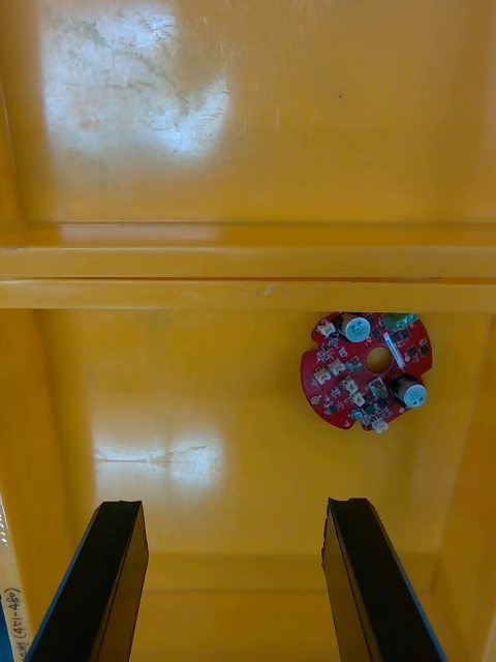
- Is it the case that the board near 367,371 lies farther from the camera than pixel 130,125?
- Yes.
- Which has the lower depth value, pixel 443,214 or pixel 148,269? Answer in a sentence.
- Pixel 148,269 is nearer the lens.
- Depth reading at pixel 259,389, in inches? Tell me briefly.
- 11.1 inches, roughly.
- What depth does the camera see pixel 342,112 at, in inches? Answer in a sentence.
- I'd estimate 9.0 inches.
